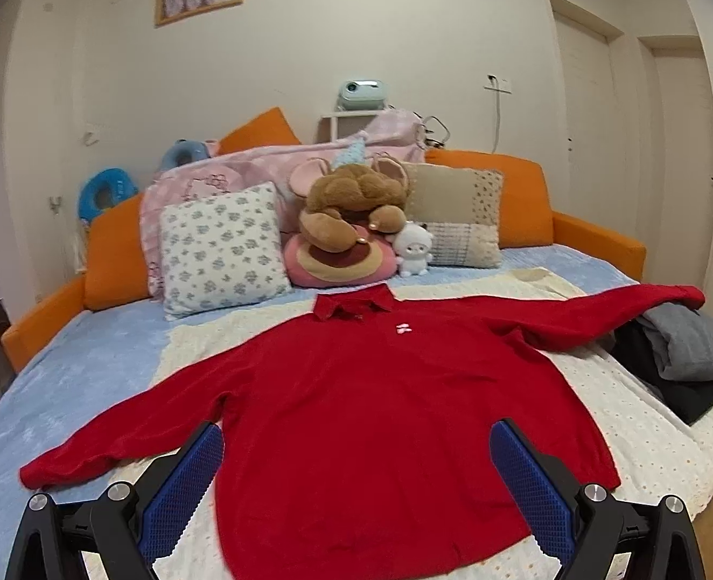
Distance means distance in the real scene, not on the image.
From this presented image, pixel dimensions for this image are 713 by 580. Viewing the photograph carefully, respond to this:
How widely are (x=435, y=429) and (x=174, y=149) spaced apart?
141.9 centimetres

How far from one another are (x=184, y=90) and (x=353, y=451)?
61.20 inches

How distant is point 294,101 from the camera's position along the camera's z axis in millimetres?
1265

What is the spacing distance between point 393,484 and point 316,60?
1544 millimetres

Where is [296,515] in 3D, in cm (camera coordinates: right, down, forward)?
(-6.6, 24.5, 29.9)

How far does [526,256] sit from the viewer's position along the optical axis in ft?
3.79

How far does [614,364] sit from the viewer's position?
1.584 ft

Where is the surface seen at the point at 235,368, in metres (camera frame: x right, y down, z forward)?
(-0.229, 0.146, 0.587)

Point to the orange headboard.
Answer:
(522, 185)

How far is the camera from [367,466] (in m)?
0.36

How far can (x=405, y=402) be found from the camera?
1.504 feet

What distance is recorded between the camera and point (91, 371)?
62.3cm

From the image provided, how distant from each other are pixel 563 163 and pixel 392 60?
1.11 meters

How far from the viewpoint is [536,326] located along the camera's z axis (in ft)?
1.87

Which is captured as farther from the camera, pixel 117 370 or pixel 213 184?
pixel 213 184

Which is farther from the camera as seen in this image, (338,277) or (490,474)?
(338,277)

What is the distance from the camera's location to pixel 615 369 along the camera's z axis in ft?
1.54

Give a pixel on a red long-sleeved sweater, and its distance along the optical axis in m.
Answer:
[366,417], 0.438 m
